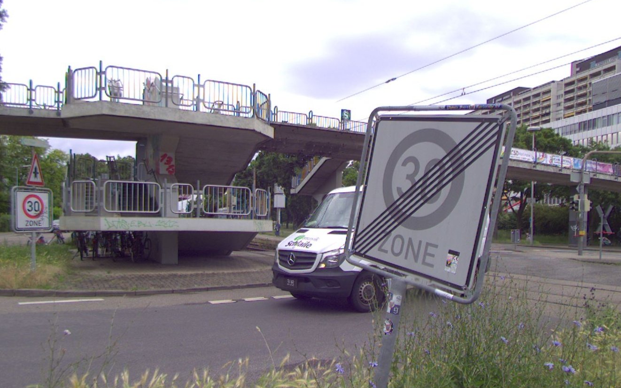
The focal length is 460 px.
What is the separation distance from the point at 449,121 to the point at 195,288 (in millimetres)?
8853

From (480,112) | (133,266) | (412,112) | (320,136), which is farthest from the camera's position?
(320,136)

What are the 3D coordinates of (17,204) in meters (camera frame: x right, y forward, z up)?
(-6.46, 10.02, -0.22)

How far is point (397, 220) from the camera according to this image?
2536mm

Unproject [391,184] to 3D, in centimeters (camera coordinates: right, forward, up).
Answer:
(45, 259, 5)

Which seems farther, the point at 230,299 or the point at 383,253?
the point at 230,299

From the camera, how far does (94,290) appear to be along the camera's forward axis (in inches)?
367

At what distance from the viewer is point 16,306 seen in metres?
7.27

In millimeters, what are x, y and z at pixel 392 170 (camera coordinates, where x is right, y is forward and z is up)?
(453, 2595, 124)

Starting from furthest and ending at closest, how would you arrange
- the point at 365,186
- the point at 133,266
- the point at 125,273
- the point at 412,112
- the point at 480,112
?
the point at 133,266, the point at 125,273, the point at 365,186, the point at 412,112, the point at 480,112

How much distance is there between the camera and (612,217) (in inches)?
2275

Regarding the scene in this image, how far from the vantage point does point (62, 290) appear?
30.1 ft

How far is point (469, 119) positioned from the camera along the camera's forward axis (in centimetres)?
227

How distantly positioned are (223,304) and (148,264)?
20.0 feet

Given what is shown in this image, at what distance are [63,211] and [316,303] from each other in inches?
304

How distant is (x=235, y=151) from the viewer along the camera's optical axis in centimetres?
1637

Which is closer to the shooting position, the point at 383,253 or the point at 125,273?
the point at 383,253

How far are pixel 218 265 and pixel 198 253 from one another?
371 cm

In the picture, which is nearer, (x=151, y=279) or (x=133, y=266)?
(x=151, y=279)

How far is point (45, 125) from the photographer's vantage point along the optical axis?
19915mm

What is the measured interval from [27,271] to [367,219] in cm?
947

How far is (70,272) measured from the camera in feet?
36.8

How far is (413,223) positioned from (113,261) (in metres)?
13.0
